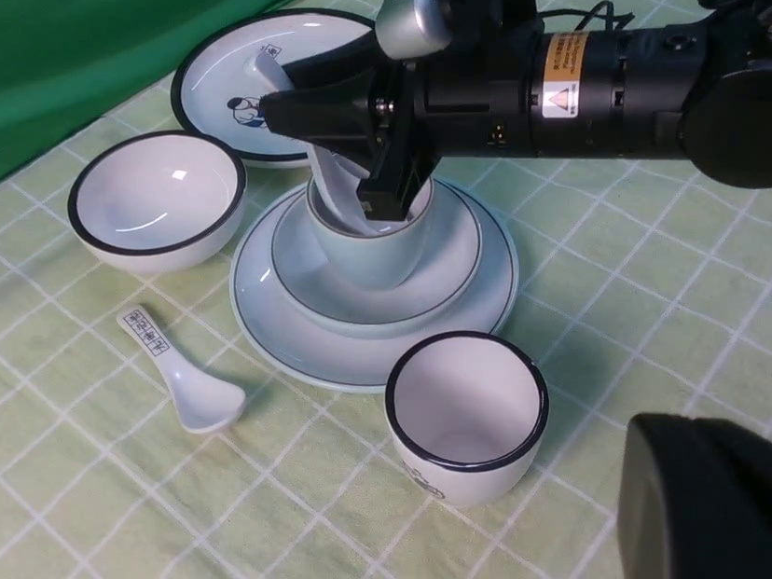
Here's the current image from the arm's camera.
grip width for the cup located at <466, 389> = 3in
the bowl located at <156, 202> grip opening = 4in
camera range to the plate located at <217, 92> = 27in
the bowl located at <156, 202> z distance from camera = 23in
